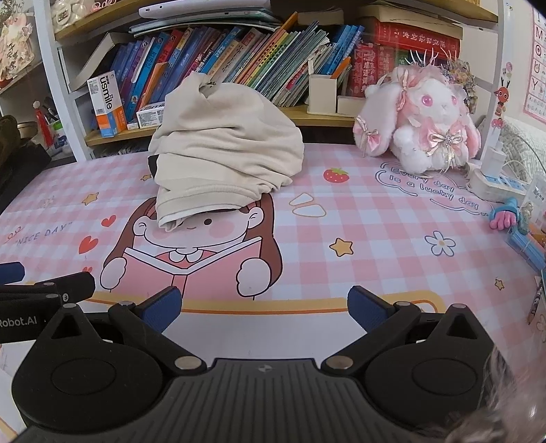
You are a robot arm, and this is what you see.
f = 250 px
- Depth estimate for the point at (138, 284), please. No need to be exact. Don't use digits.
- Nine inches.
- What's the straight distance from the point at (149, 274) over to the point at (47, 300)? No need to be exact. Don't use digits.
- Six inches.
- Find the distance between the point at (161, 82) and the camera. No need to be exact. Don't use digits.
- Eighteen inches.
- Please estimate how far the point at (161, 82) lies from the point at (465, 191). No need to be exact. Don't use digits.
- Twenty-four inches.
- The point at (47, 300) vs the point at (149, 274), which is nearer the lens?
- The point at (47, 300).
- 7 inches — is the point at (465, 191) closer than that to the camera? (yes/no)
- No.
